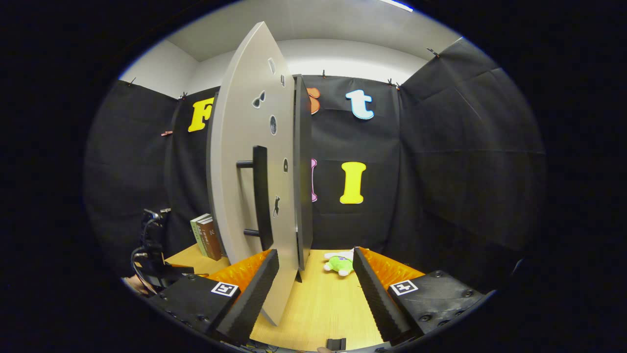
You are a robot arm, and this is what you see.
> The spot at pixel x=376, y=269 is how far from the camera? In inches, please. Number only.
4
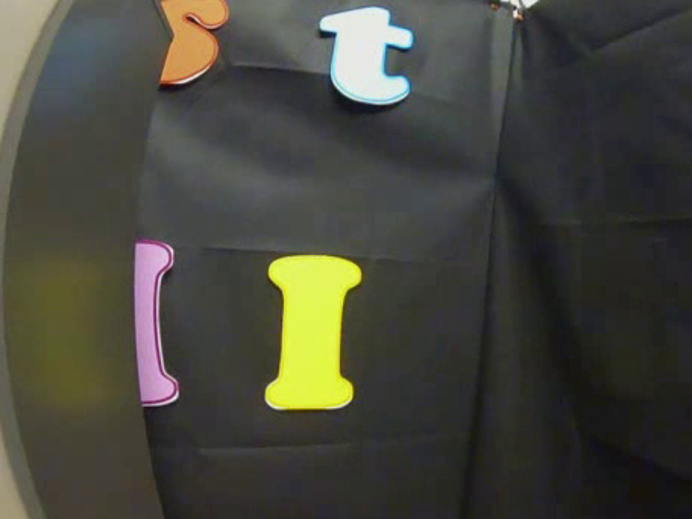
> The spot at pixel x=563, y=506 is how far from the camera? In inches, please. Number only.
24
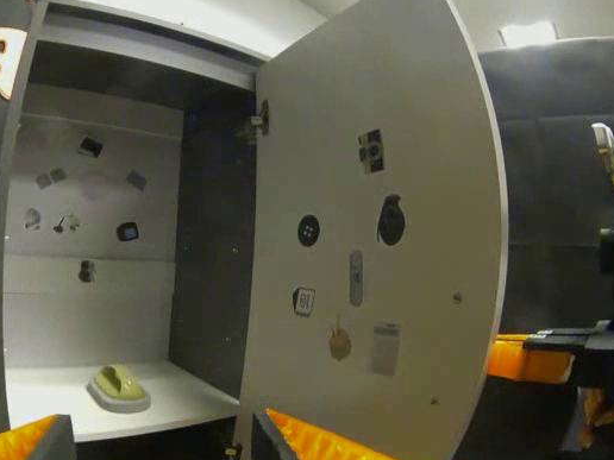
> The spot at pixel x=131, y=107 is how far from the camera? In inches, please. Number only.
28
